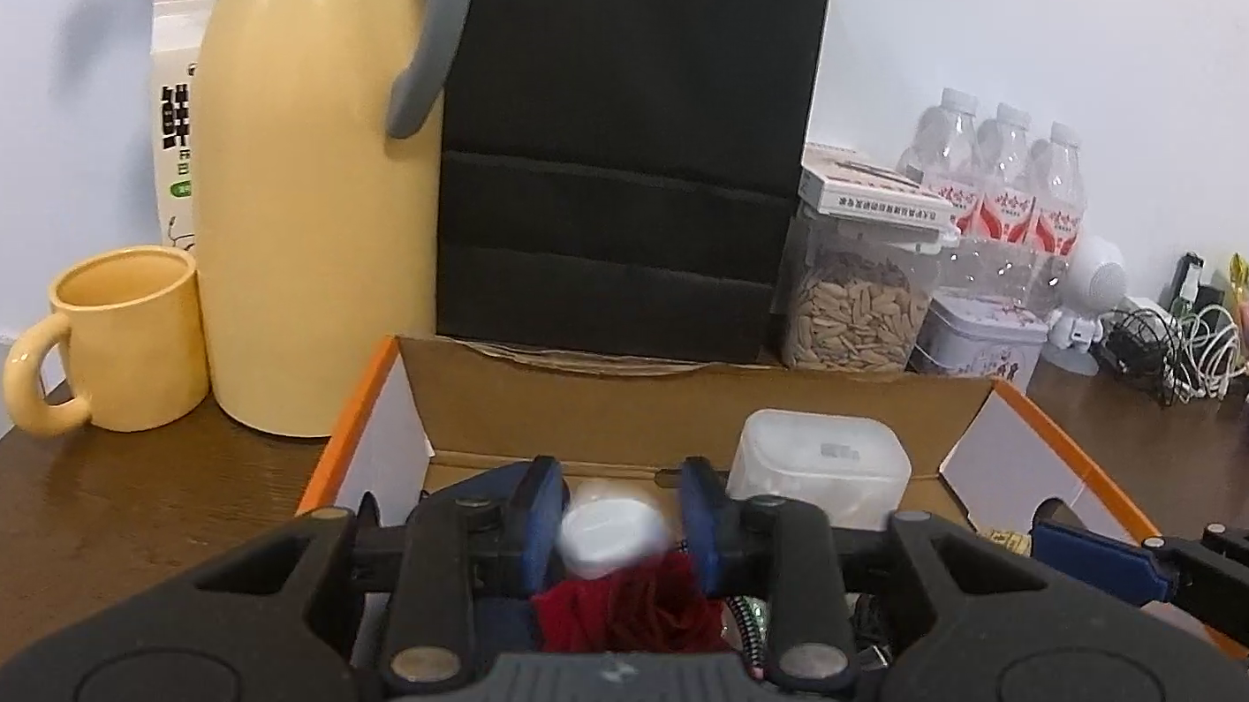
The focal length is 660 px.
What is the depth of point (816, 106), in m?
0.52
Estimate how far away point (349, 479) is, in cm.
20.8
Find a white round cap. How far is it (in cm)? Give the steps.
Position in the image: (608, 534)
Opposite edges: (597, 497), (624, 567)
Size in the image = sqrt((624 - 597)^2 + (567 - 497)^2) = 75 px
Actual size ≈ 1.6 cm
Depth = focal length * actual size / size in the image = 660 * 1.6 / 75 = 14.1 cm
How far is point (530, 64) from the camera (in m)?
0.40
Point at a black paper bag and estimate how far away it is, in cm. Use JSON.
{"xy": [627, 95], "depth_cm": 40.4}
